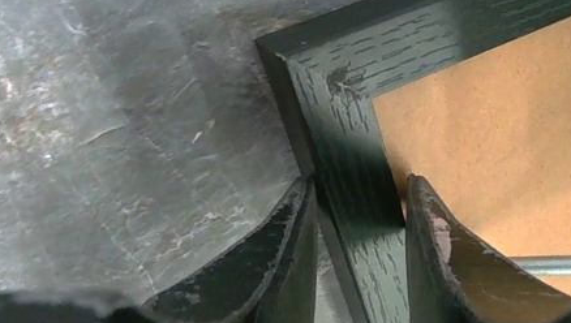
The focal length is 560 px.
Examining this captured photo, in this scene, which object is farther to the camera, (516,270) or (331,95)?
(331,95)

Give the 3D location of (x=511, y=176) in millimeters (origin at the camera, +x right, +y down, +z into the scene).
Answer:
(70, 5, 167)

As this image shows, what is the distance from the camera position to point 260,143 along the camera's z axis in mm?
156

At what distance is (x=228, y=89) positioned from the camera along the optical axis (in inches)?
5.85

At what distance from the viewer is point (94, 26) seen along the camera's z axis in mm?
136

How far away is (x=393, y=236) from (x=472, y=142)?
36 mm

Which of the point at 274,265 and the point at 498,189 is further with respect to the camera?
the point at 498,189

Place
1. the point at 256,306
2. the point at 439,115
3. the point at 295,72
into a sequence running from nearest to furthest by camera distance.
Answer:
the point at 256,306, the point at 295,72, the point at 439,115

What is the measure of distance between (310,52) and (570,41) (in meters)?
0.086

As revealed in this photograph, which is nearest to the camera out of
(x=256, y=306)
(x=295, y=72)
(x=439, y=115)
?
(x=256, y=306)

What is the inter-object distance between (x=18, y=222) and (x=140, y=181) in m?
0.029

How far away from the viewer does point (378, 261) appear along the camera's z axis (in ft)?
0.516

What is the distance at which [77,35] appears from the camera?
136 millimetres

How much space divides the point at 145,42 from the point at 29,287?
2.68 inches

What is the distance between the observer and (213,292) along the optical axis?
8.0 cm

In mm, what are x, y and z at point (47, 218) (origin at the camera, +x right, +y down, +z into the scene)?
(-57, 13, 149)

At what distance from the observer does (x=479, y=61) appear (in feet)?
0.498

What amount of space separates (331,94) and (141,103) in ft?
0.154

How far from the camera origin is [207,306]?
7.4 cm

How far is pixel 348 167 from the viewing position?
143 millimetres

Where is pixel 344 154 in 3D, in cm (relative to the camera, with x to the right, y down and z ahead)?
(1.5, -0.2, 14.2)

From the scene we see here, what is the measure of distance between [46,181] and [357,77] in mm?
79

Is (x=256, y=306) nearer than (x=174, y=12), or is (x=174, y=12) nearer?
(x=256, y=306)
